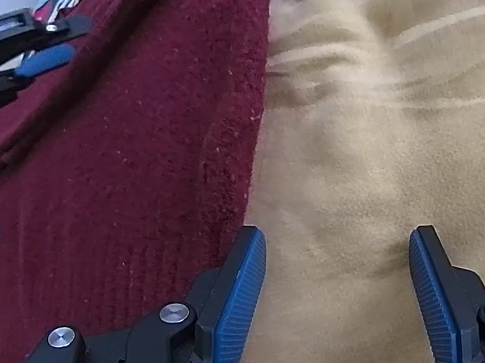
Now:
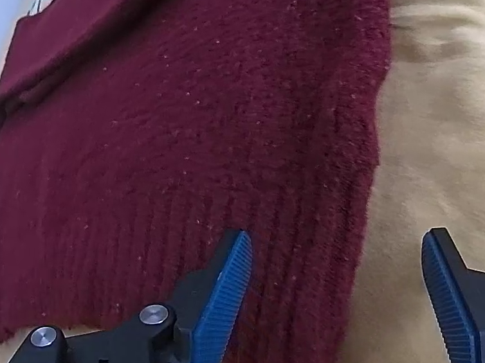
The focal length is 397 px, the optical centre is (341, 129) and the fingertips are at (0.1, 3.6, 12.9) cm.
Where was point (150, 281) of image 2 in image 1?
[94, 322]
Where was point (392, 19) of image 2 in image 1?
[271, 67]
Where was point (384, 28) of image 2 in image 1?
[253, 79]
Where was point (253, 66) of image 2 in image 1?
[163, 124]
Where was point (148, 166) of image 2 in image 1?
[92, 219]
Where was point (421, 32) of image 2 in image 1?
[297, 76]
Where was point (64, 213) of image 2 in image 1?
[37, 264]
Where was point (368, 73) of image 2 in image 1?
[232, 126]
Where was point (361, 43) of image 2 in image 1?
[230, 97]
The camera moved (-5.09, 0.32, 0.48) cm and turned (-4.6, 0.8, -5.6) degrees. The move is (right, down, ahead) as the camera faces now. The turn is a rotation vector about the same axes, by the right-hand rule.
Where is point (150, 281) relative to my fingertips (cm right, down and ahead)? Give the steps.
Same point in image 1: (94, 322)
Lens distortion: too large to triangulate
Depth ~ 16.0 cm
Right of the camera ~ -8.9 cm
Down from the camera ~ 7.1 cm
From the fingertips = (right, down, depth) - fingertips = (-8.9, 7.1, 16.0) - (0.1, 3.6, 12.9) = (-9.0, 3.5, 3.1) cm
Between the fingers? no
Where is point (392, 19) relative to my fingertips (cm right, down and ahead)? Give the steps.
Same point in image 1: (271, 67)
Lens distortion: small
Without the rotation = (271, 67) rotated by (4.6, -0.8, 5.6) degrees = (272, 27)
Shift in x = 272 - 392 = -120 px
Pixels from centre = 272 - 341 = -69 px
Depth = (focal length * move right - pixels from centre * move ahead) / shift = (397 * (-5.09) - (-69) * 0.48) / (-120) = (-2020.73 - (-33.12)) / (-120) = -1987.61 / (-120) = 16.6 cm
Right of the camera ~ 2.2 cm
Down from the camera ~ -4.8 cm
From the fingertips = (right, down, depth) - fingertips = (2.2, -4.8, 16.6) - (0.1, 3.6, 12.9) = (2.1, -8.4, 3.7) cm
Between the fingers? no
